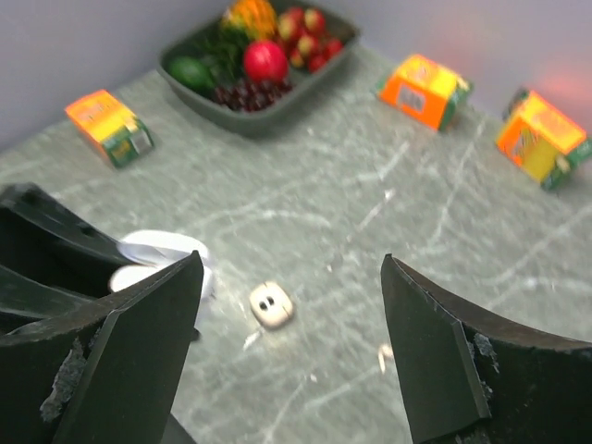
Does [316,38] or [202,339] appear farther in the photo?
[316,38]

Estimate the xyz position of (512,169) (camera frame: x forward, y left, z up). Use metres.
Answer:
(0.612, -0.356, 0.085)

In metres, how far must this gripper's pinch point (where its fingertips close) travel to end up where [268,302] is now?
0.311

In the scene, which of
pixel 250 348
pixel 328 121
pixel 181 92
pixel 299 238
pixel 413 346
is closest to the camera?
pixel 413 346

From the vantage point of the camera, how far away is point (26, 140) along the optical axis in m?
0.596

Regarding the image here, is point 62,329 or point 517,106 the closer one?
point 62,329

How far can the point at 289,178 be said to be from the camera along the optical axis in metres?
0.579

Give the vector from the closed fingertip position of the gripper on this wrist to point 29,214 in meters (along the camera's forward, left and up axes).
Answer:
(0.047, 0.144, 0.022)

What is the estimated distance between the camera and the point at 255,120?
566 mm

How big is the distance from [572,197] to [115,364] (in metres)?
0.700

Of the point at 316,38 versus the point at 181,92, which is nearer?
the point at 181,92

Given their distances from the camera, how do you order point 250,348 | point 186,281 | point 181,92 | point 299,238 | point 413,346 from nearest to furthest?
point 413,346, point 186,281, point 250,348, point 299,238, point 181,92

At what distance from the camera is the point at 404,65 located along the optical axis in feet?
2.099

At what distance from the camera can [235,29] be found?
65.4cm

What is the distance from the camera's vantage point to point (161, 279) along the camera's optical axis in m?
0.114

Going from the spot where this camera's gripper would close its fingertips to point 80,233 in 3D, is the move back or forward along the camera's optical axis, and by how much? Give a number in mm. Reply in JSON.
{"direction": "forward", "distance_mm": 61}

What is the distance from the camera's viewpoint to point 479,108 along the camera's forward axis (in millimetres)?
689

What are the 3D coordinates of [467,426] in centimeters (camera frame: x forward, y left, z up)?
(7.2, -3.3, -4.2)

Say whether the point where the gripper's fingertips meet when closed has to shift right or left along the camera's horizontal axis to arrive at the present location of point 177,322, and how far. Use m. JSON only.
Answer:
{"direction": "left", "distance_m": 0.036}

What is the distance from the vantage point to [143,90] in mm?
671

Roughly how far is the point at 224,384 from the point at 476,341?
405 millimetres

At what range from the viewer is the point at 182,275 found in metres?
0.127

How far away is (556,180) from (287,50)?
522 millimetres

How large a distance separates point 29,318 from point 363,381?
353mm

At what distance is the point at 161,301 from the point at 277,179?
47.6 cm

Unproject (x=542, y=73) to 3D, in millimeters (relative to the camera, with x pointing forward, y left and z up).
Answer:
(583, -389, 237)

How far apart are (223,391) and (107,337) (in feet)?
1.238
